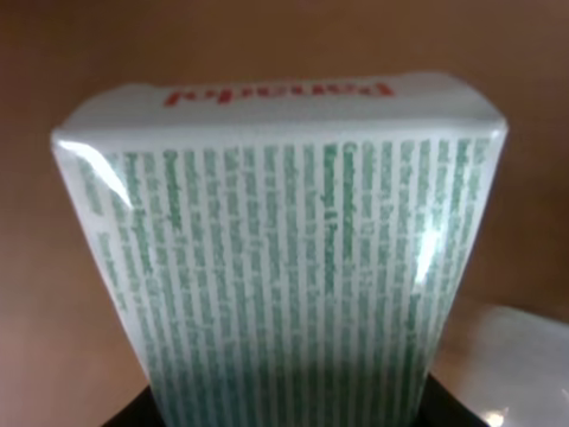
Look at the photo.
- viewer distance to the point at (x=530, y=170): 11.1 inches
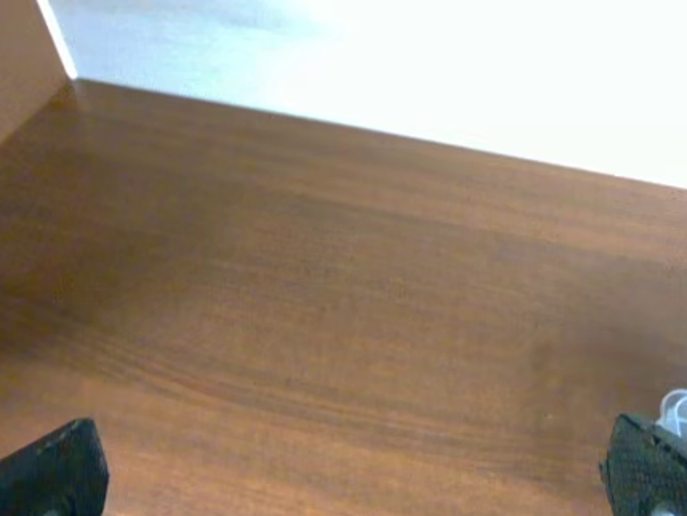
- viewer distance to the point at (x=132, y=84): 29.6 inches
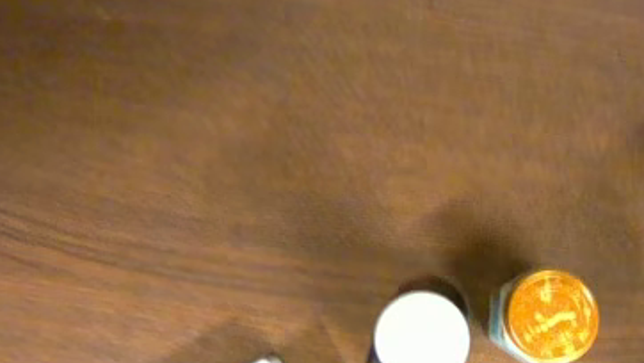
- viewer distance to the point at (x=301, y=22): 13.4 inches
